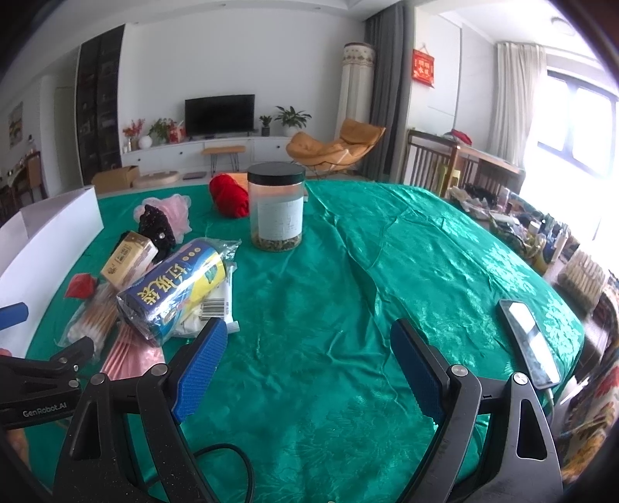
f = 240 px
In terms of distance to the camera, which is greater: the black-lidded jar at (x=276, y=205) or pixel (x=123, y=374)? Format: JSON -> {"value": "black-lidded jar at (x=276, y=205)"}
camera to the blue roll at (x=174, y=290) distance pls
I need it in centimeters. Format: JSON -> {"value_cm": 17.2}
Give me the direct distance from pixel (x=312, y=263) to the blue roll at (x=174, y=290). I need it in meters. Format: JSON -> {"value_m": 0.201}
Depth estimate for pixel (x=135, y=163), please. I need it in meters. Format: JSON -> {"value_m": 2.276}
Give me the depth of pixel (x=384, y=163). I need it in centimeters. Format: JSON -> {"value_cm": 243.2}
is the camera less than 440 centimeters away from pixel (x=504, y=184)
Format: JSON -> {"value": true}
